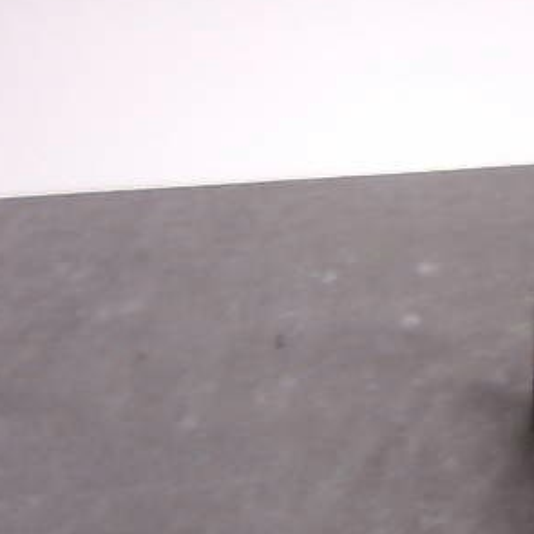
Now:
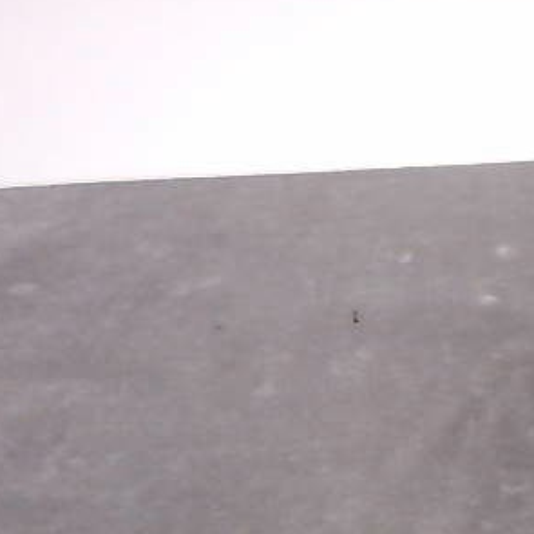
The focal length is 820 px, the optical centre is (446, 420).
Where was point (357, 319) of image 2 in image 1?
[281, 344]
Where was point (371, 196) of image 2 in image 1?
[296, 210]
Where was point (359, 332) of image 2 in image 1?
[283, 358]
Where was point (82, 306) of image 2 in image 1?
[0, 336]
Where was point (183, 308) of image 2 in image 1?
[105, 336]
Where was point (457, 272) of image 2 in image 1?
[381, 292]
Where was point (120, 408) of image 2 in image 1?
[41, 446]
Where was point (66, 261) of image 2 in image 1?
out of view
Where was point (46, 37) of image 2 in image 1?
out of view
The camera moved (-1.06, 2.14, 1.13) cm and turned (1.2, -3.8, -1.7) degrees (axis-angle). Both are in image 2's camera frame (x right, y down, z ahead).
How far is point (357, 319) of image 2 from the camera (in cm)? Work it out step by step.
Same point in image 1: (281, 344)
Lens distortion: small
Without the rotation = (281, 344) rotated by (-1.2, 3.8, 1.7) degrees = (339, 358)
Parallax in y = 358 - 319 = 39 px
Pixels from centre = 358 - 420 = -62 px
Depth = (focal length * move down - pixels from centre * move ahead) / parallax = (820 * 2.14 - (-62) * 1.13) / 39 = (1754.8 - (-70.06)) / 39 = 1824.86 / 39 = 46.8 cm
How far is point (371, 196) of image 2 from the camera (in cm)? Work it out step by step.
Same point in image 1: (296, 210)
Lens distortion: small
Without the rotation = (296, 210) rotated by (-1.2, 3.8, 1.7) degrees = (358, 227)
Parallax in y = 227 - 196 = 31 px
Pixels from centre = 227 - 420 = -193 px
Depth = (focal length * move down - pixels from centre * move ahead) / parallax = (820 * 2.14 - (-193) * 1.13) / 31 = (1754.8 - (-218.09)) / 31 = 1972.89 / 31 = 63.6 cm
